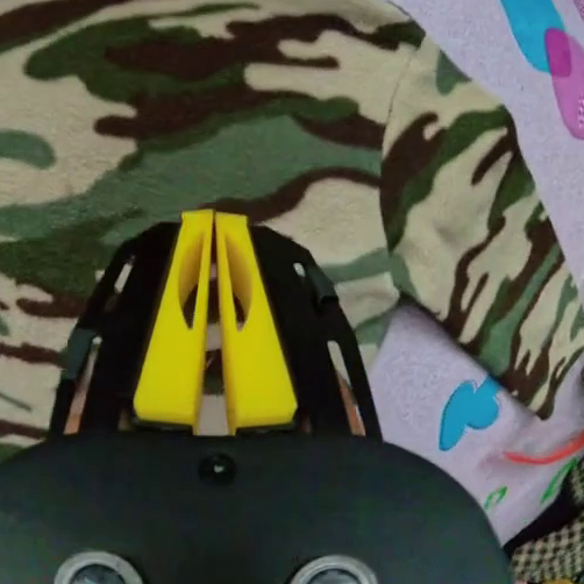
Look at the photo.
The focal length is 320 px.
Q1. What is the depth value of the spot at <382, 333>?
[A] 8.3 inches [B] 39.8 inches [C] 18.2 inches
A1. A

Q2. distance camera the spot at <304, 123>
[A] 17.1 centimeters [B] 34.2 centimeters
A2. A

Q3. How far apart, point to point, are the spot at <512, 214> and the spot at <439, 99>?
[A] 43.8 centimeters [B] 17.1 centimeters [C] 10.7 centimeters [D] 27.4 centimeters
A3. C

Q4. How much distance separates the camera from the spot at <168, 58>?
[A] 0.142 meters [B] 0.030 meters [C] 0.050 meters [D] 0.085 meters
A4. A

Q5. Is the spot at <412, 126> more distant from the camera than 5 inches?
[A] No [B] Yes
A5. B

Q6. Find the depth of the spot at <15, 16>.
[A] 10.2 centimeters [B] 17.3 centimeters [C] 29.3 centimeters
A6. A

